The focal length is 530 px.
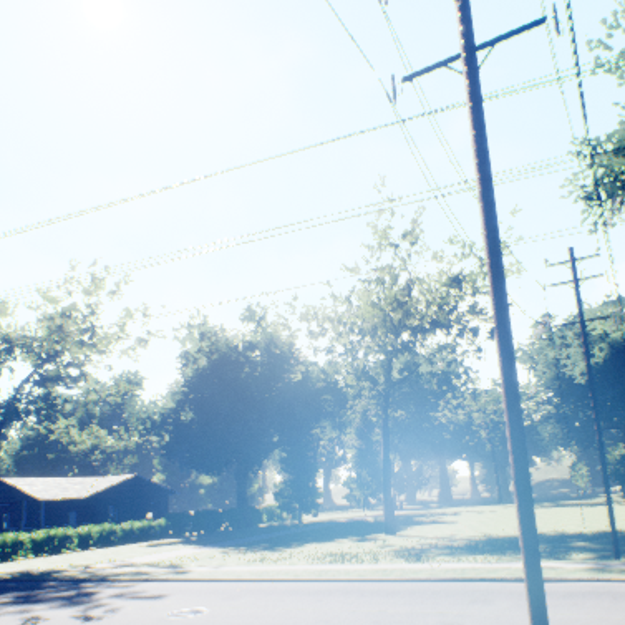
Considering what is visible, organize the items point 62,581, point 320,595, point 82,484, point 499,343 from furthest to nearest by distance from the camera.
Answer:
point 82,484, point 62,581, point 320,595, point 499,343

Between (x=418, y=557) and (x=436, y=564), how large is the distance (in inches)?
116

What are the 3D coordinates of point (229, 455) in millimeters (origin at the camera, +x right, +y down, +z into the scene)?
(-9419, 16871, 60471)

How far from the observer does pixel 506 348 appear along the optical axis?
21.1 ft

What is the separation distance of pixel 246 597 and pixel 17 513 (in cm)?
5073

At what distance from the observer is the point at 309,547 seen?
30158 millimetres

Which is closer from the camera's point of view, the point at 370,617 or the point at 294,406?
the point at 370,617

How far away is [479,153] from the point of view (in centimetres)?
737

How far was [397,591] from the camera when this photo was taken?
48.9ft

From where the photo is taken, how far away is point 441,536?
30.9 meters

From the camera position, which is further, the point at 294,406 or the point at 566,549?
the point at 294,406

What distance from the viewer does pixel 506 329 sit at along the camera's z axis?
6.51 m

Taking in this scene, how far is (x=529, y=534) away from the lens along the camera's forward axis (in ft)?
18.6

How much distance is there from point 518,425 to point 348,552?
22.6 meters

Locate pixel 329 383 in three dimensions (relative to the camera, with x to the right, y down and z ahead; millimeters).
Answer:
(2166, 8938, 62786)

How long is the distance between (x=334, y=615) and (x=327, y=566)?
29.7ft

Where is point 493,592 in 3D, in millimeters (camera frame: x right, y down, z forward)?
(5097, 7917, 13504)

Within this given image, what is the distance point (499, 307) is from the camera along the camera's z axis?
6623 mm

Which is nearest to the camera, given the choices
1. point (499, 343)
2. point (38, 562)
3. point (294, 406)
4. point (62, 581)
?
point (499, 343)

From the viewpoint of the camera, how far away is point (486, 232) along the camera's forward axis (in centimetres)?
701

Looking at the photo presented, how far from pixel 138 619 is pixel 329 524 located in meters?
41.5

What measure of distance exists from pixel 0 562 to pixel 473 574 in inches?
1387

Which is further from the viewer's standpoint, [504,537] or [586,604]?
[504,537]
